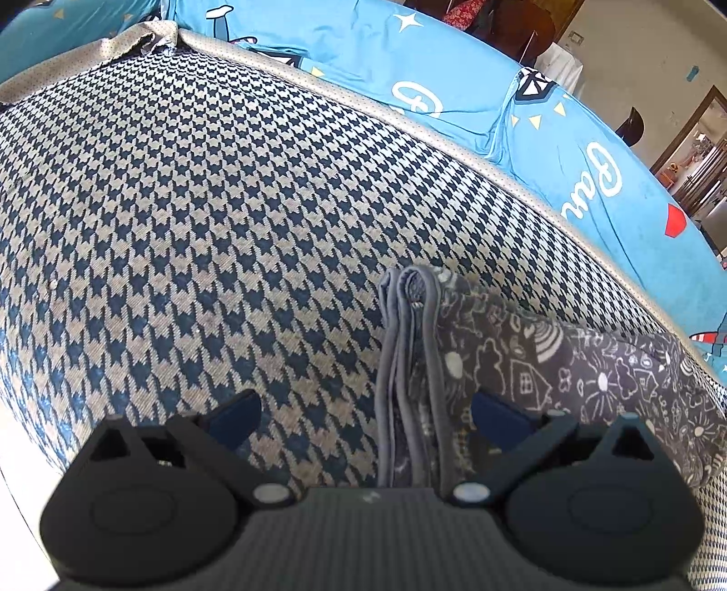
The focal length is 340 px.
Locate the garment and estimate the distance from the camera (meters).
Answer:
[545, 364], 0.243 meters

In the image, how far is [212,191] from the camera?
25.7 centimetres

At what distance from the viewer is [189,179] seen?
0.255 m

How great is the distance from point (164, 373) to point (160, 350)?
1.5cm

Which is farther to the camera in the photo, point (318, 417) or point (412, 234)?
point (412, 234)

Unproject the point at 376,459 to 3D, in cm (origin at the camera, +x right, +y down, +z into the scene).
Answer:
(0.3, 8.6, 18.7)

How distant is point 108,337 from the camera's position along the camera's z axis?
16.4cm

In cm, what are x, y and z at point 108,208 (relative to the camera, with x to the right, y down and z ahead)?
(-21.6, -8.6, 20.7)

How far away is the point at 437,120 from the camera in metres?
0.428

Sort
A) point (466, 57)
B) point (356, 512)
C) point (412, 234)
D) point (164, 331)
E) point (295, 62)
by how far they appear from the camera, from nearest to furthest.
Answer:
1. point (356, 512)
2. point (164, 331)
3. point (412, 234)
4. point (466, 57)
5. point (295, 62)

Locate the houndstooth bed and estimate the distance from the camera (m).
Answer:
[182, 205], 0.238 m

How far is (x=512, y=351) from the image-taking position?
238 mm

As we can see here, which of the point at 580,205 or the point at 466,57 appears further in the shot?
the point at 580,205

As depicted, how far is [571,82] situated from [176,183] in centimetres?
200.4

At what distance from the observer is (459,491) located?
63 millimetres

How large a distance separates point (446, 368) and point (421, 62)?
44.2cm

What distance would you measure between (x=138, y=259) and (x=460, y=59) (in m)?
0.470

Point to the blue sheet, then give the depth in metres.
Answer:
[605, 168], 0.386 metres

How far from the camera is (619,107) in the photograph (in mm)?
2444

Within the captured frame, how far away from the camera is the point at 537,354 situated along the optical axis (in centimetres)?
24.6
